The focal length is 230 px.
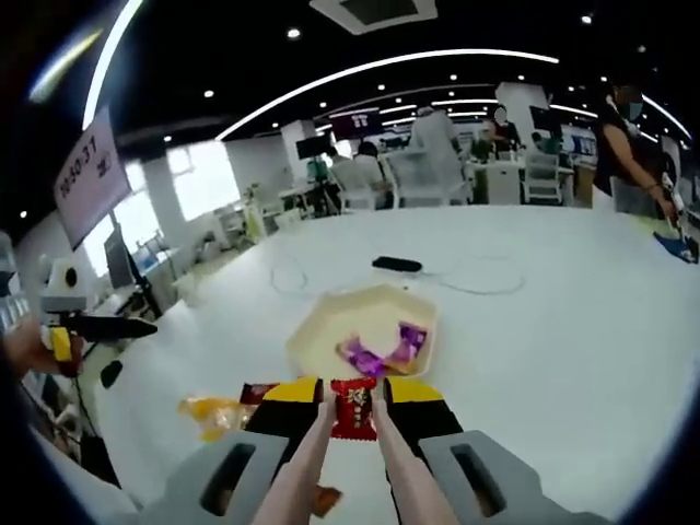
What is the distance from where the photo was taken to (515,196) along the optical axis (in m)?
1.996

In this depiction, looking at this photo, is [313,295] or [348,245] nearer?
[313,295]

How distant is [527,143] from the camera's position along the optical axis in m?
2.870

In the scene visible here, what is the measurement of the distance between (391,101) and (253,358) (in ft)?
20.039

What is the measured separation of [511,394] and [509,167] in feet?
8.524

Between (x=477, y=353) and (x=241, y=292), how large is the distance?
1.841 feet

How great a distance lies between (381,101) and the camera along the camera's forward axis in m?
4.555

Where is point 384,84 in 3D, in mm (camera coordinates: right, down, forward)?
(677, -4159, 3887)

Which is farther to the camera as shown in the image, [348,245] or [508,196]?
[508,196]

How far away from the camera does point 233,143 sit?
172.80 inches

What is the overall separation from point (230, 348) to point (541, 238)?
0.764m

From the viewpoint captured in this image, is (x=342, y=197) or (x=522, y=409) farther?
(x=342, y=197)

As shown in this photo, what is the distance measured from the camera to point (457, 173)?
1.623 meters

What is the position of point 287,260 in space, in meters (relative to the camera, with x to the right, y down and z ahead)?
(-0.207, -0.033, 0.699)

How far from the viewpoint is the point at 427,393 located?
84 mm

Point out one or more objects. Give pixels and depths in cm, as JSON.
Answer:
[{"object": "red candy", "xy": [352, 406], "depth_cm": 9.7}, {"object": "tray", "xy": [317, 328], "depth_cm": 35.8}]

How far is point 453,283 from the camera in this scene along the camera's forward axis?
1.303 feet

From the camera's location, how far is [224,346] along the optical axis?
0.378m
